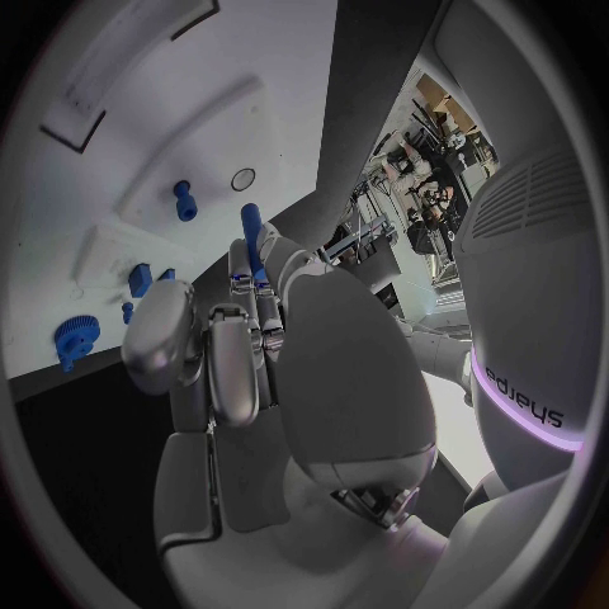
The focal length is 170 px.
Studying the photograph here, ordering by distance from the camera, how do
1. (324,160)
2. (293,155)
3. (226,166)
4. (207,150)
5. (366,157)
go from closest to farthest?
1. (207,150)
2. (226,166)
3. (293,155)
4. (324,160)
5. (366,157)

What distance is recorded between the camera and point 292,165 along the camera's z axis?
6.24 inches

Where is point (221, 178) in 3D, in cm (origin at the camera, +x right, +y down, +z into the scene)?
(-6.1, -7.8, 11.2)

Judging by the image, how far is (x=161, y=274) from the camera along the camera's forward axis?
0.152 meters

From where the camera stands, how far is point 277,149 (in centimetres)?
12.6

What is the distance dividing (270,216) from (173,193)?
14.8 centimetres

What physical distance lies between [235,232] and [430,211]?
325.5 centimetres

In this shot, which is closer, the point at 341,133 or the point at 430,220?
the point at 341,133

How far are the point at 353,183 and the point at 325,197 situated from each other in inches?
2.58

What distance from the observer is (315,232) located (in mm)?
435

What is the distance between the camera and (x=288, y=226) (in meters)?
0.300

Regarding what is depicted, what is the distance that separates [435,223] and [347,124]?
10.559 ft

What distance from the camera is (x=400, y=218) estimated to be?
2683 millimetres

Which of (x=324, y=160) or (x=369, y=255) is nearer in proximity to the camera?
(x=324, y=160)

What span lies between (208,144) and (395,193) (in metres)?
3.422

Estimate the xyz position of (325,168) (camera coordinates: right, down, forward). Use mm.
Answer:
(34, -144, 199)

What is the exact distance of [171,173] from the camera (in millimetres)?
79

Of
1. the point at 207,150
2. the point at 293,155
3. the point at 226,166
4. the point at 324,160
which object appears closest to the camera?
the point at 207,150

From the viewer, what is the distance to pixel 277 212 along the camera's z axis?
0.227 metres

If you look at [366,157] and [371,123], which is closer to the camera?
[371,123]

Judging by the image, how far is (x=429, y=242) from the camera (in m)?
2.551

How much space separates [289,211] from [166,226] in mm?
181

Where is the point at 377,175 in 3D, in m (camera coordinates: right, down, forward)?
(1.372, -1.805, 2.518)
